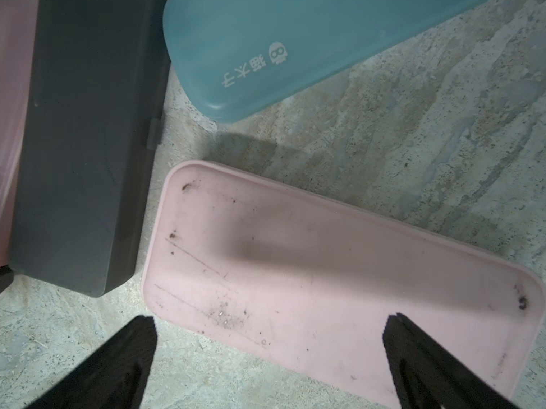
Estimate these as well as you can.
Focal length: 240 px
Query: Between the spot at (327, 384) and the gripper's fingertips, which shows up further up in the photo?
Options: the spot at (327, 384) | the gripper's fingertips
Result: the gripper's fingertips
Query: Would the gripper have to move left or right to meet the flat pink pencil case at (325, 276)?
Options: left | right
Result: right
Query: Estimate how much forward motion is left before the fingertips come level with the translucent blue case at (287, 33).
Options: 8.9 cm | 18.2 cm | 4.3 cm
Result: 8.9 cm
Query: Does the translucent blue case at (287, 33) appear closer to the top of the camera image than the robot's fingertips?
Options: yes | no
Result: yes
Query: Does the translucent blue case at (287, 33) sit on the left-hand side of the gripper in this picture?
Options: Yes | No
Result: No
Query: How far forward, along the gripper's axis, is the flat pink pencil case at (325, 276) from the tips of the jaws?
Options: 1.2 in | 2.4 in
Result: 1.2 in
